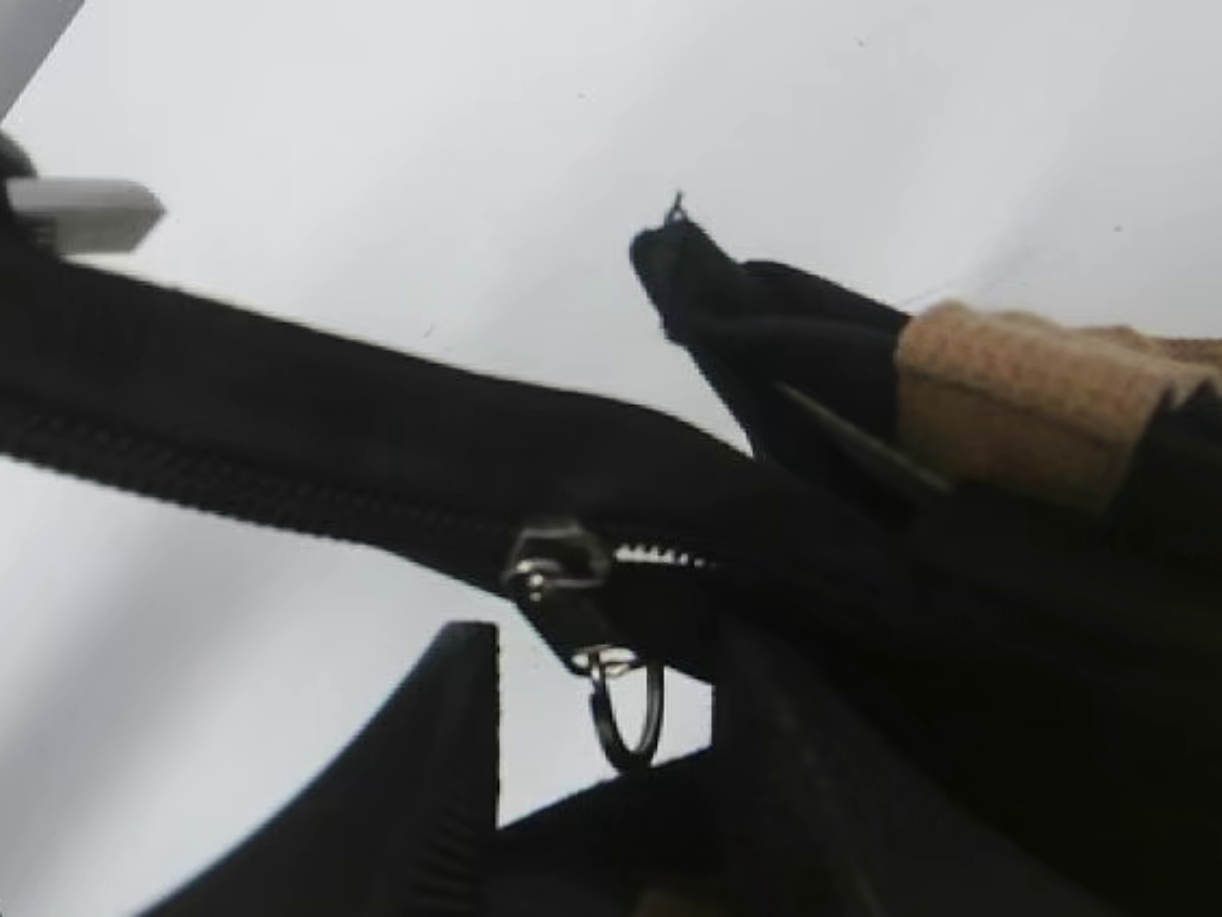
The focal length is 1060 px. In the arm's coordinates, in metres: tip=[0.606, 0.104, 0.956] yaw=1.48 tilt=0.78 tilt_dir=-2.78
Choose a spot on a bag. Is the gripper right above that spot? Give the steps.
Bag: at (825, 874)
Where the gripper would land: (874, 735)
Gap right in the picture ~ 0.031 m (measured parallel to the ground, though from here the point appears left of the landing spot)
Gap up in the picture ~ -0.014 m
Picture right, in the arm's axes = (cos(yaw), sin(yaw)) = (cos(1.48), sin(1.48)) = (0.091, 0.996)
Picture up, in the arm's axes = (-sin(yaw), cos(yaw)) = (-0.996, 0.091)
Move = gap right * picture right + gap up * picture up = 0.031 * (0.091, 0.996) + (-0.014) * (-0.996, 0.091) = (0.017, 0.030) m
New position = tip + move = (0.606, 0.104) + (0.017, 0.030) = (0.623, 0.134) m
Length of the move = sqrt(0.017**2 + 0.030**2) = 0.034 m
Lined up (within 0.02 m)? 0.034 >= 0.02, so no
